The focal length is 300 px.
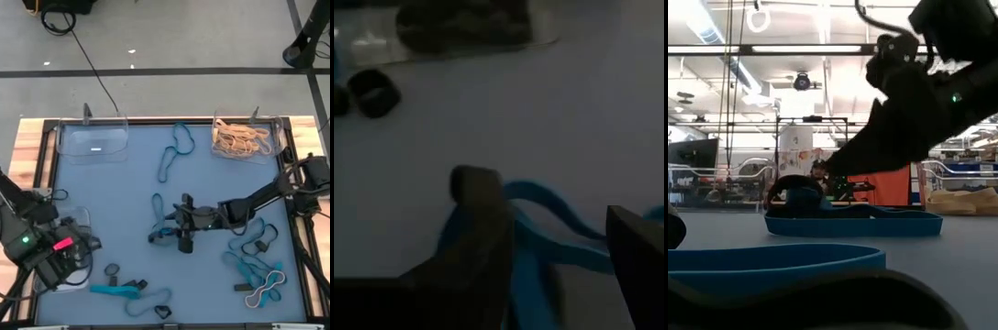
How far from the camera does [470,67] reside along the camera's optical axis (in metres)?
0.299

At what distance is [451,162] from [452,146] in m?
0.017

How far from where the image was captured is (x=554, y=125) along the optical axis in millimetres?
228

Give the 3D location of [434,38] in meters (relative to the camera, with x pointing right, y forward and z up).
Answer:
(-0.065, 0.316, 0.129)

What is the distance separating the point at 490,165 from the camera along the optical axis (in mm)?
207

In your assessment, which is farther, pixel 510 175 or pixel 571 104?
pixel 571 104

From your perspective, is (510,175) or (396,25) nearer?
(510,175)

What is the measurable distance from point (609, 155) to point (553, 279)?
97 mm

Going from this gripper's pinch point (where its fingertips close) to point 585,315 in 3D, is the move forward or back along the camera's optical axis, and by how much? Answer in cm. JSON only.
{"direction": "forward", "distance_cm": 2.8}

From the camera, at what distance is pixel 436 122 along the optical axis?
0.246 meters

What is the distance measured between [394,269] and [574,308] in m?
0.095

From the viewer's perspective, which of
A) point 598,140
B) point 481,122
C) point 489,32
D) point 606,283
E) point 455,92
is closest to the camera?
point 606,283

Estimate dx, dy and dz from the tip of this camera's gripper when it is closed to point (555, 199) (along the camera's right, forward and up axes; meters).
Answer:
(0.007, 0.056, 0.000)

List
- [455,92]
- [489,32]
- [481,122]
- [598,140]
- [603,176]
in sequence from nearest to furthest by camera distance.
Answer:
[603,176] → [598,140] → [481,122] → [455,92] → [489,32]

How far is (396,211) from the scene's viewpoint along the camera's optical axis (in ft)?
0.626

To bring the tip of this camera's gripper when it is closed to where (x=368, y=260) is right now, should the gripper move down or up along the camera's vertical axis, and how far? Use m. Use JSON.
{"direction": "down", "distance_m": 0.033}

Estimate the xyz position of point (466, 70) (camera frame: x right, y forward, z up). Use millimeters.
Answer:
(-31, 295, 92)

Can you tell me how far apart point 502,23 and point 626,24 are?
5.82 inches

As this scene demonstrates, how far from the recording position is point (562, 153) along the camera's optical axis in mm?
207

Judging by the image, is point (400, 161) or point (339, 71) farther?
point (339, 71)

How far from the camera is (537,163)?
0.667 ft

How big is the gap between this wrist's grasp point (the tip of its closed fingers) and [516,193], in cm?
5.3

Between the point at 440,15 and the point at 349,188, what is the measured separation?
20.3 cm

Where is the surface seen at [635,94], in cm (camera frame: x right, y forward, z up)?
(11.7, 24.3, 6.1)

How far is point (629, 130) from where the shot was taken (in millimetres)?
214

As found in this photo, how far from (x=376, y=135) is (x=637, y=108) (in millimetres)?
207

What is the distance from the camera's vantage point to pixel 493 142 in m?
0.223
